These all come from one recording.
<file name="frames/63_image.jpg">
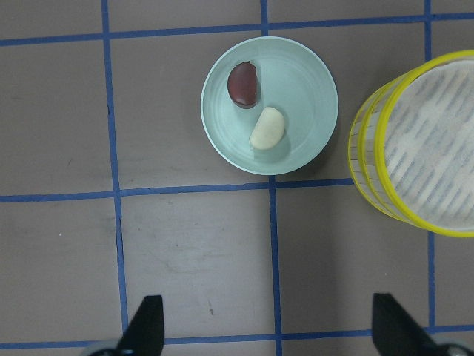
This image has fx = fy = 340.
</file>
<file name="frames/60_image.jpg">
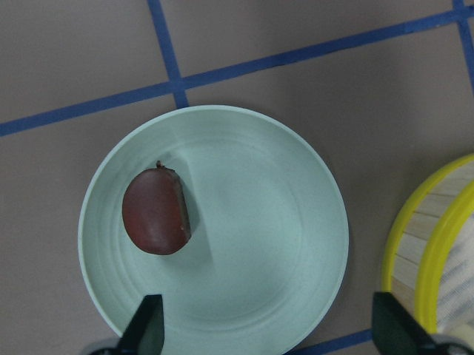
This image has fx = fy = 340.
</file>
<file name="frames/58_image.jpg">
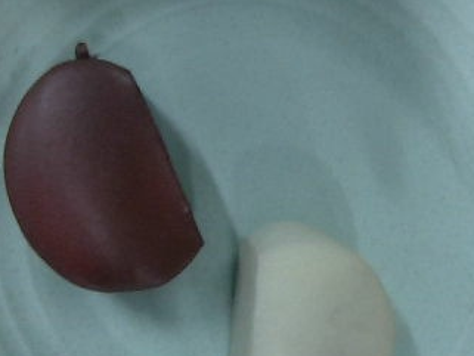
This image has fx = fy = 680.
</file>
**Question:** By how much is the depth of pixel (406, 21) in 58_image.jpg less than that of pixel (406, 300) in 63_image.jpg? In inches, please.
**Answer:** 12.6 inches

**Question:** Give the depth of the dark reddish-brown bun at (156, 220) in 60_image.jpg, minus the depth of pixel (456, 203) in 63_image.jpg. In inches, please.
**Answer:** -8.0 inches

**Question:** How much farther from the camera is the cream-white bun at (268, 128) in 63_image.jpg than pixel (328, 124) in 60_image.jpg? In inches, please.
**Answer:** 8.0 inches

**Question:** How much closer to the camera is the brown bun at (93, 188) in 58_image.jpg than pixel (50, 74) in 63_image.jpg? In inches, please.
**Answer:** 14.0 inches

